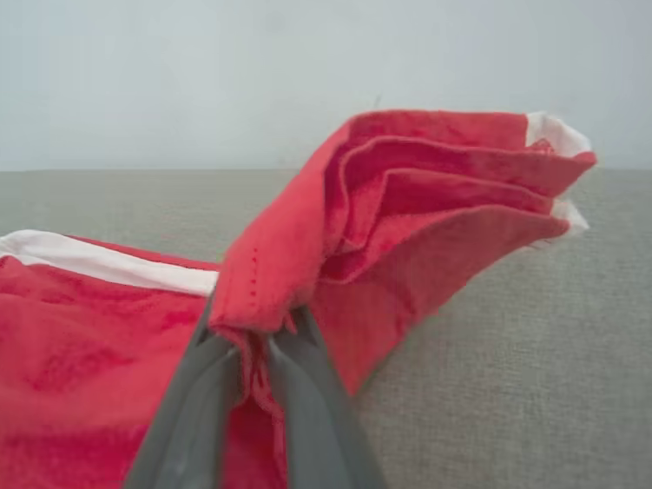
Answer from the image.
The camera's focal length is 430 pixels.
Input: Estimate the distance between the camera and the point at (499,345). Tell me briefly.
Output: Roughly 188 mm from the viewpoint.
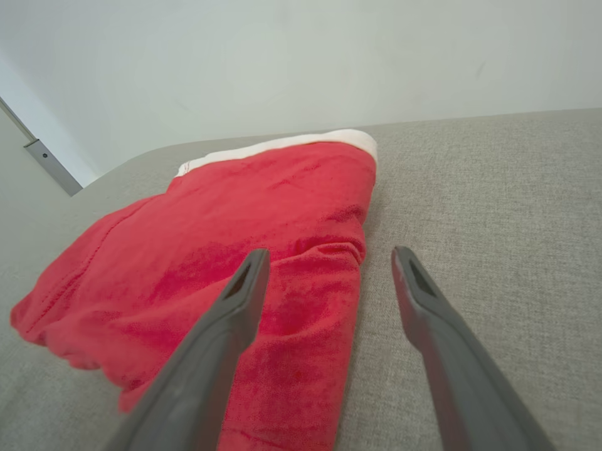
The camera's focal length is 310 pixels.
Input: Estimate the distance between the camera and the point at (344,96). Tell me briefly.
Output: Roughly 521 mm from the viewpoint.
